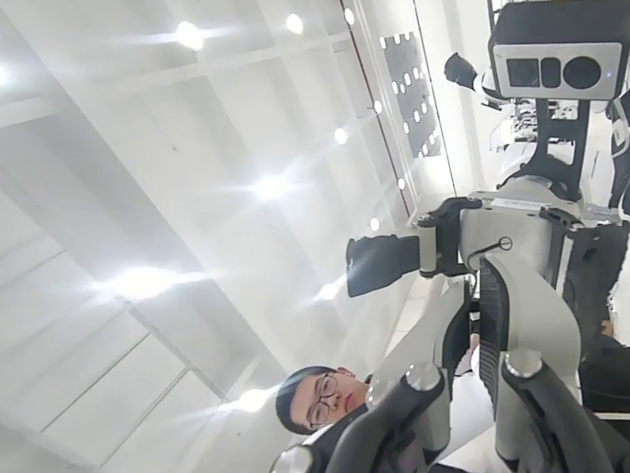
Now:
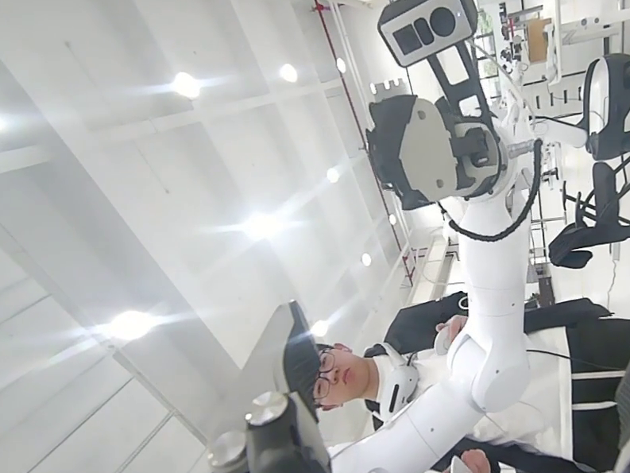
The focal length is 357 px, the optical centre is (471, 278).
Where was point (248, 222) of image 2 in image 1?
[256, 182]
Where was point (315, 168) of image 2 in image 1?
[323, 127]
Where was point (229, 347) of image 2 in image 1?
[242, 309]
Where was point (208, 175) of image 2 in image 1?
[215, 133]
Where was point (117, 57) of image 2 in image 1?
[118, 3]
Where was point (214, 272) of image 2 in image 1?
[224, 233]
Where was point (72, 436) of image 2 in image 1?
[95, 387]
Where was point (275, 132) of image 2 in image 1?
[281, 88]
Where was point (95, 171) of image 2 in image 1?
[101, 126]
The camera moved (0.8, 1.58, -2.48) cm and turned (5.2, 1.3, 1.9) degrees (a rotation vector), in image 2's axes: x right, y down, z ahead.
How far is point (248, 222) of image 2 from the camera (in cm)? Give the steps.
In image 1: (256, 182)
Lens distortion: small
With the camera's turn undone = (256, 182) rotated by (-5.2, -1.3, -1.9) degrees = (247, 222)
Shift in x = 247 - 248 = -1 px, too small to triangulate
Depth by eye ≈ 376.4 cm
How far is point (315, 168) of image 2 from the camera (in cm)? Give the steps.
In image 1: (323, 127)
Lens distortion: small
With the camera's turn undone = (323, 127) rotated by (-5.2, -1.3, -1.9) degrees = (314, 168)
Shift in x = 314 - 315 = -1 px, too small to triangulate
Depth by eye ≈ 477.5 cm
